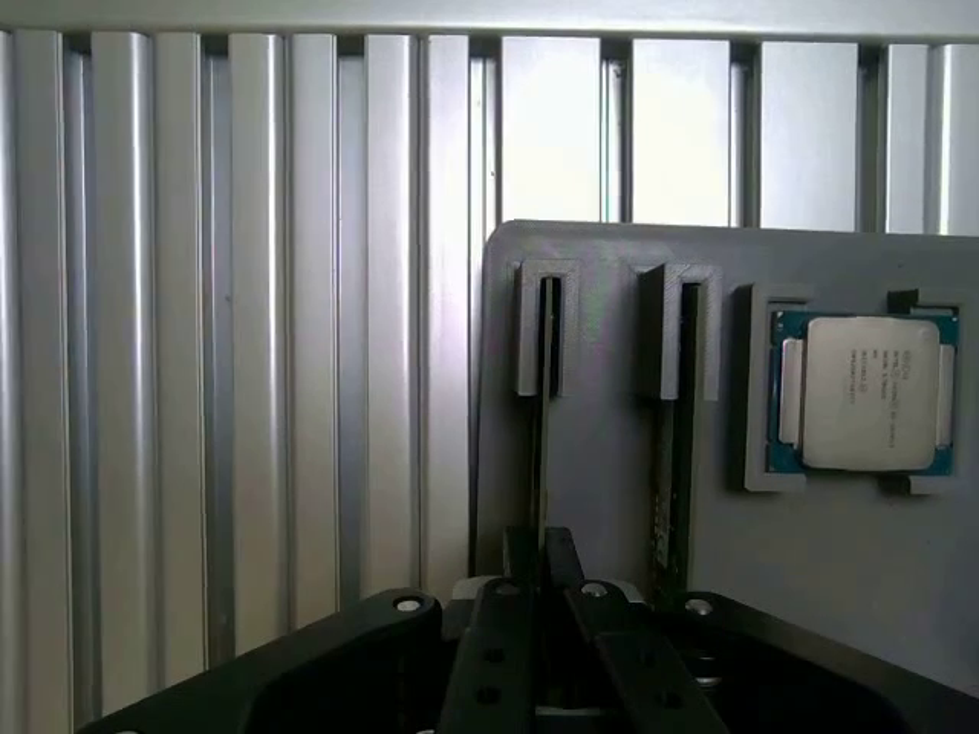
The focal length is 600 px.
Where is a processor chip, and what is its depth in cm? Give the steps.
Position in the image: (872, 366)
Endpoints: (866, 469), (874, 316)
Size in the image = sqrt((874 - 866)^2 + (469 - 316)^2) = 153 px
Physical size ≈ 4.2 cm
Depth = focal length * physical size / size in the image = 600 * 4.2 / 153 = 16.5 cm
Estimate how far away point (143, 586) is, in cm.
17.8
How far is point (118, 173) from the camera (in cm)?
17.8
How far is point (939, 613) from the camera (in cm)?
17.8
